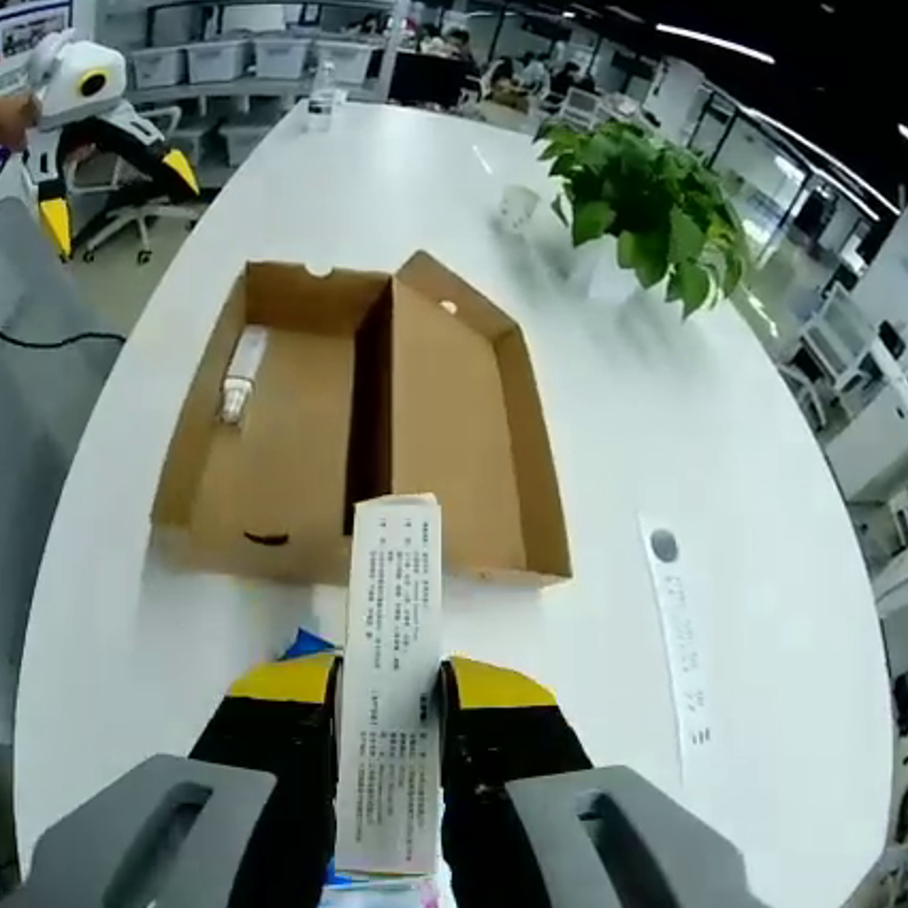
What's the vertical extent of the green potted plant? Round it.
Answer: Its top is 11 in up.
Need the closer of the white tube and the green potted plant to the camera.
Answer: The white tube, by the look of it.
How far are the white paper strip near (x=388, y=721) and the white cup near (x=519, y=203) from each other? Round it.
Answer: 32 in or so.
